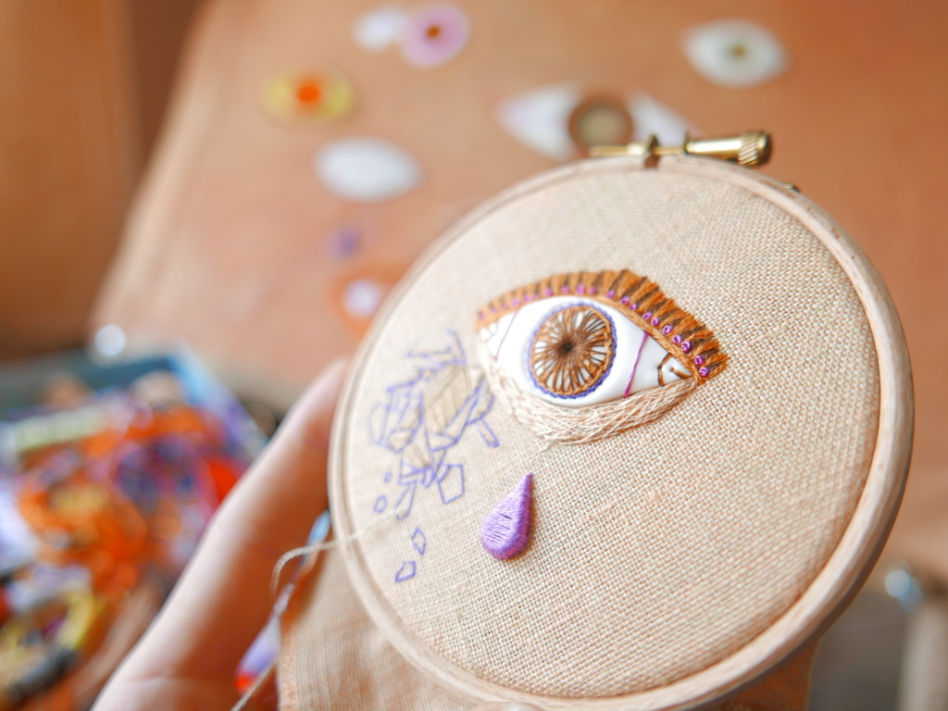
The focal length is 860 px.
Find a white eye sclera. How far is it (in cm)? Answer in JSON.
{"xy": [580, 353], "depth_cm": 17.7}
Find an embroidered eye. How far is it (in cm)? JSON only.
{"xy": [594, 352], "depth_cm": 17.6}
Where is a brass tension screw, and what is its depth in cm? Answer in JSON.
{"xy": [709, 148], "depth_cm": 19.8}
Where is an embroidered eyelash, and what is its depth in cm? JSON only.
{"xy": [633, 307], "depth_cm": 17.7}
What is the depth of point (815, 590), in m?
0.15
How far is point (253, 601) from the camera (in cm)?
24.4
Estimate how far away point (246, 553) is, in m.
0.24
